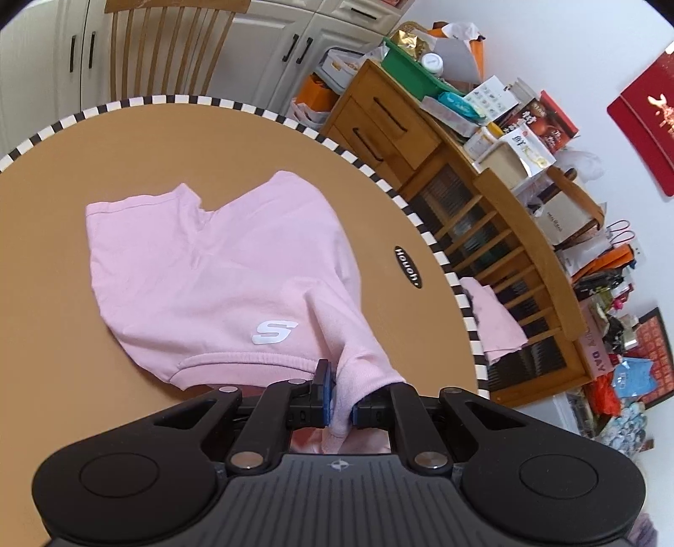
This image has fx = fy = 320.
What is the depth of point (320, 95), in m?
1.05
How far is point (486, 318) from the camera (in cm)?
72.4
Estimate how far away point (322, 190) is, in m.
0.48
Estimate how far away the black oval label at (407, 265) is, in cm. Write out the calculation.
True span: about 7.8 cm
Opposite edges: (396, 246), (421, 288)
Apparent span = sqrt((421 - 396)^2 + (288 - 246)^2) = 49 px
Depth = focal length * true span / apparent span = 320 * 7.8 / 49 = 50.9 cm
